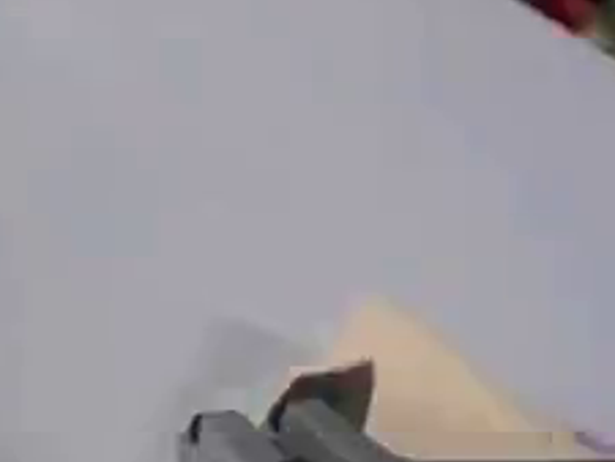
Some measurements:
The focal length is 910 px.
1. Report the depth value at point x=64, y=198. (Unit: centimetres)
33.0 cm
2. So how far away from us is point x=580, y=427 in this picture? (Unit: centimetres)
35.9 cm
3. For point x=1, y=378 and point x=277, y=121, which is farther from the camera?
point x=277, y=121
